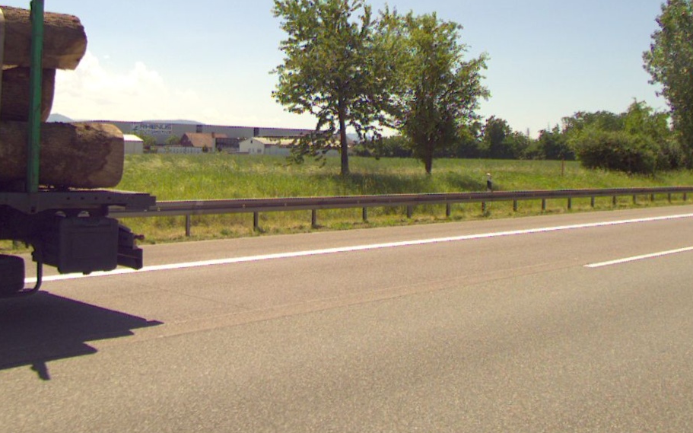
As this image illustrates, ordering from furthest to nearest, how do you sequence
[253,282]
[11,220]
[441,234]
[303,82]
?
[303,82], [441,234], [253,282], [11,220]

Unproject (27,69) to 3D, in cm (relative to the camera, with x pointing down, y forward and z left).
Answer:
(-135, 682, 306)

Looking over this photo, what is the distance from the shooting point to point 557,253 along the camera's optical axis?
13.7m

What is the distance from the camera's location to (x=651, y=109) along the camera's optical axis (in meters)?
51.3

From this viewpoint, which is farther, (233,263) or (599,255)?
(599,255)

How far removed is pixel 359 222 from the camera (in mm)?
19067

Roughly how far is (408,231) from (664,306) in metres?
8.76

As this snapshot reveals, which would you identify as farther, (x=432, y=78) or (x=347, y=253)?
(x=432, y=78)

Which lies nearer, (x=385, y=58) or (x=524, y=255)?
(x=524, y=255)

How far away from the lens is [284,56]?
2426cm

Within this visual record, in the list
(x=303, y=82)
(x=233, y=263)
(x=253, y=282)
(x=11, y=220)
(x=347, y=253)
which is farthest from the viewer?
(x=303, y=82)

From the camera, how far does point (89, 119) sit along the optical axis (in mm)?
7166

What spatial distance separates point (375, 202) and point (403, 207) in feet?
10.4

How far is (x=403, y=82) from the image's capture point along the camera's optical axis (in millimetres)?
28728

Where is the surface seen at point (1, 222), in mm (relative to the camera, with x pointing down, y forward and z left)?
(73, 6699, 3230)

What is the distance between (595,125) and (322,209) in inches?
1198

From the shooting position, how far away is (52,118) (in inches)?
281

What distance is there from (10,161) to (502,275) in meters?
6.73

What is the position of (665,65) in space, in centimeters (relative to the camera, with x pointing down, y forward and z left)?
(-1067, 5927, -2286)

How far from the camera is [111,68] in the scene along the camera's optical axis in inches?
292

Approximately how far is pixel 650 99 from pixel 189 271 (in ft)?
163

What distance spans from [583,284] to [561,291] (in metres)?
0.67

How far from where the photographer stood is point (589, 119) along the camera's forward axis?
159 ft
